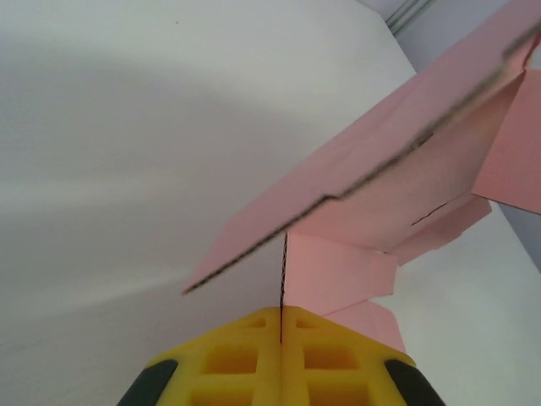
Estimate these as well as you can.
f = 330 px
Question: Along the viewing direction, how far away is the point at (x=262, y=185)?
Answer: 261 mm

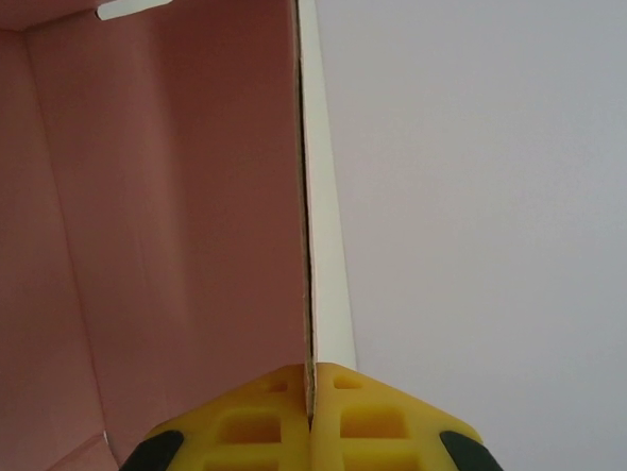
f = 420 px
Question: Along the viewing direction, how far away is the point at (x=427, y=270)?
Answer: 502 mm

